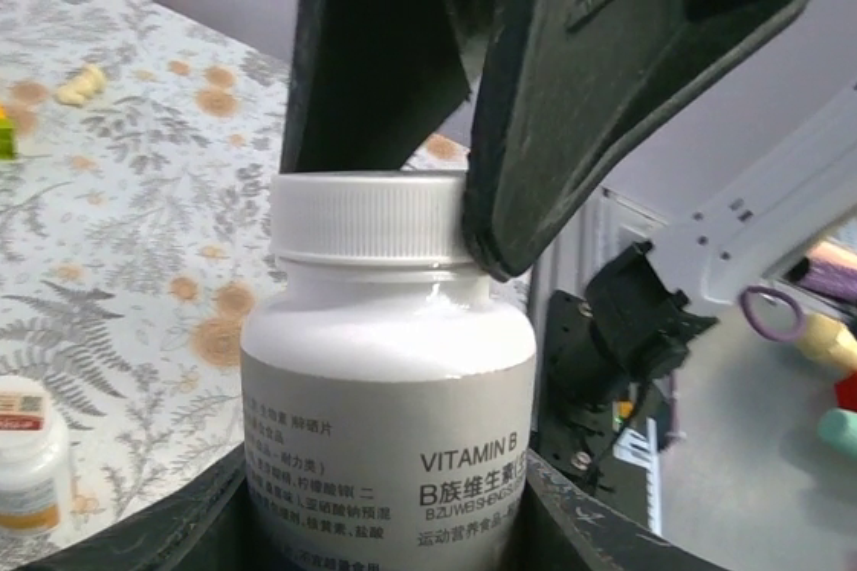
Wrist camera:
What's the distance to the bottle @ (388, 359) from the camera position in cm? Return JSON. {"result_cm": 9.1}
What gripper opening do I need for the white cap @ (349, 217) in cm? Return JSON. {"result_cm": 1.2}
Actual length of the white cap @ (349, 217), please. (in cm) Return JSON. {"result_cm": 2.8}
